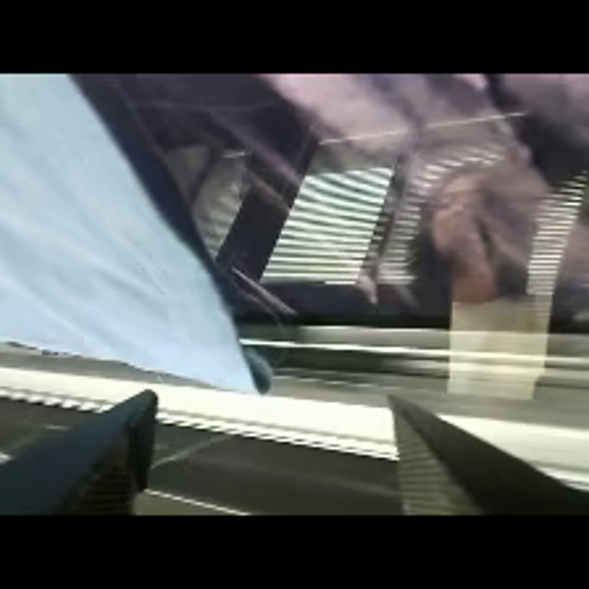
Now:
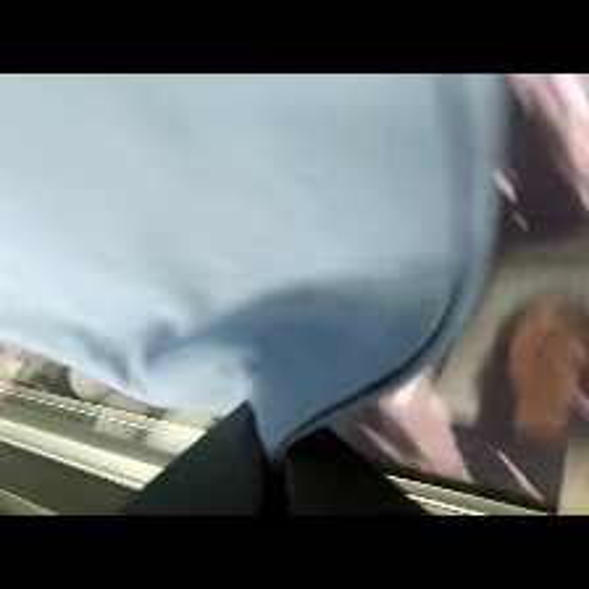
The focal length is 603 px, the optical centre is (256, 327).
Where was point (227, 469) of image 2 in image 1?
on the gripper
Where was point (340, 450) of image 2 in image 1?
on the gripper
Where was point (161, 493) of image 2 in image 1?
on the gripper
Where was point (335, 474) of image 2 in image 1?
on the gripper
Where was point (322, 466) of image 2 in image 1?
on the gripper
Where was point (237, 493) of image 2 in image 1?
on the gripper
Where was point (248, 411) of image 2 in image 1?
on the gripper
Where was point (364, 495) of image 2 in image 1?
on the gripper
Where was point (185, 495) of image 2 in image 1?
on the gripper
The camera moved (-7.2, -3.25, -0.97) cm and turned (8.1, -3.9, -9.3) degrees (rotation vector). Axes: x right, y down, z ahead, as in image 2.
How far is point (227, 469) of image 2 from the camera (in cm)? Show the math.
Same point in image 1: it moves with the camera, so can't triangulate
Estimated depth: about 11.4 cm
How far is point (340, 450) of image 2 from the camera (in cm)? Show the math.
Same point in image 1: it moves with the camera, so can't triangulate
Estimated depth: about 12.5 cm
